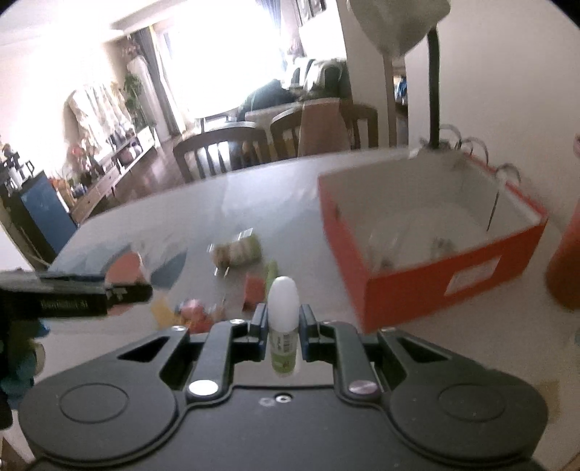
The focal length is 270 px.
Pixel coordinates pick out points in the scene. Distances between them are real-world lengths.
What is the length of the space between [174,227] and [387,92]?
1.917 metres

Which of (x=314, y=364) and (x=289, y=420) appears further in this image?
(x=314, y=364)

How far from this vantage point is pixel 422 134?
0.908 m

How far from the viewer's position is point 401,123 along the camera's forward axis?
8.415 feet

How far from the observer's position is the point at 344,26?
1.361 metres

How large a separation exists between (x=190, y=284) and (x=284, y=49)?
4351 millimetres

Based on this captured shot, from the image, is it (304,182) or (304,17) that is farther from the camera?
(304,17)

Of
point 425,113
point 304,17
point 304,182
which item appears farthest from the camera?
point 304,17

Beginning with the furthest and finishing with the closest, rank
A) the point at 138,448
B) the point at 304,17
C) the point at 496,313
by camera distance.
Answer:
the point at 304,17 → the point at 496,313 → the point at 138,448

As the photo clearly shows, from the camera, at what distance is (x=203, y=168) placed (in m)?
1.083

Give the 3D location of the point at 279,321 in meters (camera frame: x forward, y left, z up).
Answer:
(0.119, 0.003, -0.033)

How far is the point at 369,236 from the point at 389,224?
0.042m

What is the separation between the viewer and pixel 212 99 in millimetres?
3760

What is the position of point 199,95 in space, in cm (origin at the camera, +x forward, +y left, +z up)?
(383.3, 145.2, 255.5)

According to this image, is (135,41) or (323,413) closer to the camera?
(323,413)

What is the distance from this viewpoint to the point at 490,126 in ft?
1.655

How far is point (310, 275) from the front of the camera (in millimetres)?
374

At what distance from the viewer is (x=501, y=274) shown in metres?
0.261

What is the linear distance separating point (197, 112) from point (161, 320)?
4553mm

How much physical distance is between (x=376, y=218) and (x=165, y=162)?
12.005 feet

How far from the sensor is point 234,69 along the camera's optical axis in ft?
11.722

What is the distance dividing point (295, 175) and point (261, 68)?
4.055m

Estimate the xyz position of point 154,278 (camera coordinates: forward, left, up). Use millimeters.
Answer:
(433, 233, -54)
